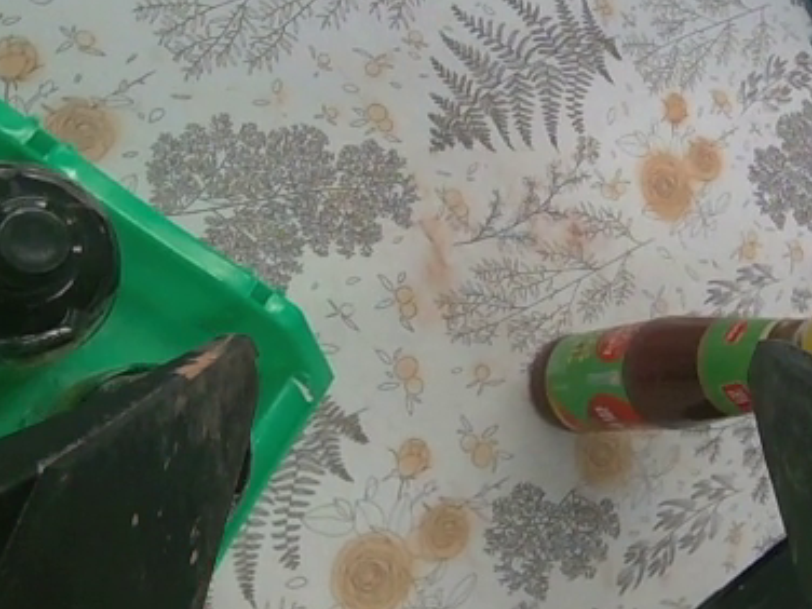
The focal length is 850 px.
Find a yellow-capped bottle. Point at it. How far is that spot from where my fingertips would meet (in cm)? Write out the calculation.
Where the fingertips would meet: at (502, 356), depth ≈ 14.9 cm
Yellow-capped bottle: at (664, 370), depth ≈ 36.8 cm
Forward = object depth - fingertip depth = 36.8 - 14.9 = 21.9 cm
Right of the fingertips ≈ 6.8 cm
Down from the fingertips ≈ 3.2 cm
Total distance = √(forward² + right² + down²) = √(21.9² + 6.8² + 3.2²) = 23.2 cm
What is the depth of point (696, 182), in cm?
55.0
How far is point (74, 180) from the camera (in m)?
0.281
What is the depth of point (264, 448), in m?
0.339
